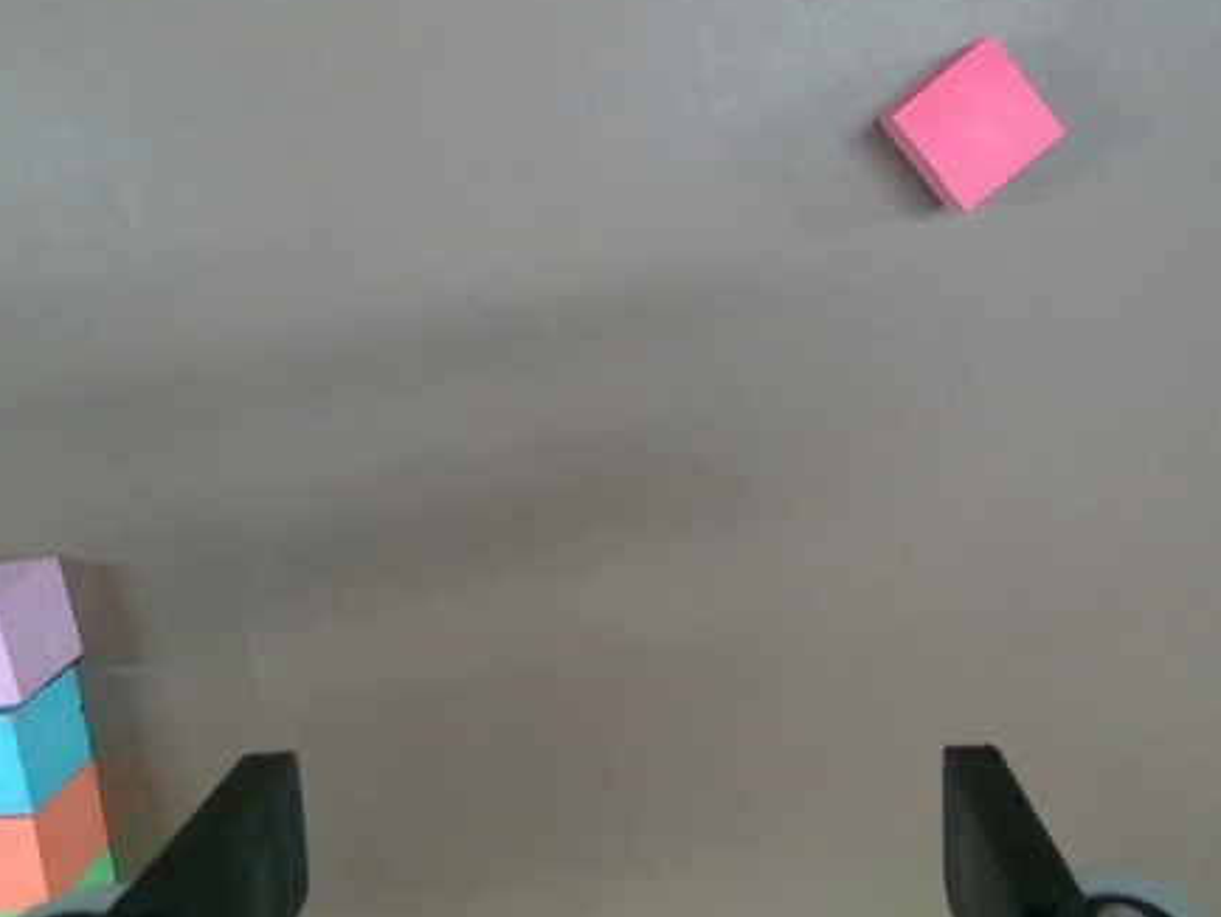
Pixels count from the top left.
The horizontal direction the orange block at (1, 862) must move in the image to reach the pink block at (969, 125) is right.
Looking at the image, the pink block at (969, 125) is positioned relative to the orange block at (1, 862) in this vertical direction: up.
